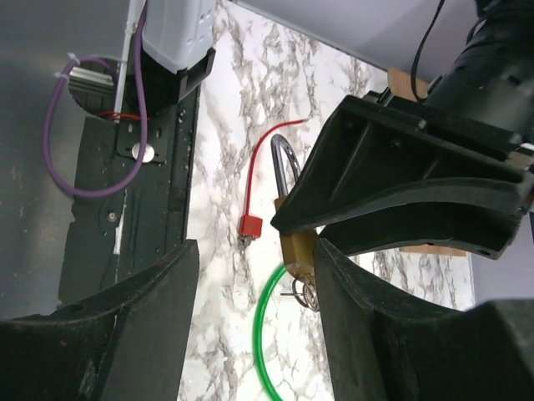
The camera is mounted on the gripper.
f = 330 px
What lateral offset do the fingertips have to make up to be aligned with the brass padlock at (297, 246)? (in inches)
Roughly 0.9 in right.

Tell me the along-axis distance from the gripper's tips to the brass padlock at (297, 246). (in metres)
0.021 m along the approach axis.

